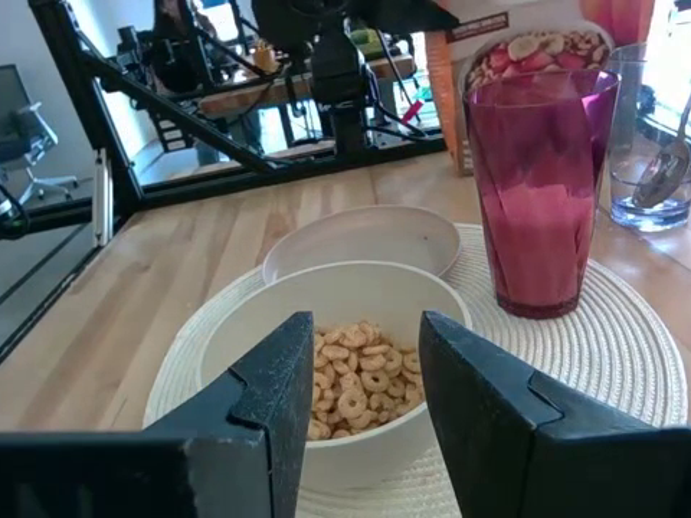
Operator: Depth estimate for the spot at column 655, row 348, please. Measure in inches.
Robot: 9.6 in, roughly.
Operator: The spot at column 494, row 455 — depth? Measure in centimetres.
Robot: The depth is 7.1 cm.
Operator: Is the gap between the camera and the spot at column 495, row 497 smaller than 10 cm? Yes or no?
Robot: Yes
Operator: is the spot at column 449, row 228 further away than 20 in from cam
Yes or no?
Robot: No
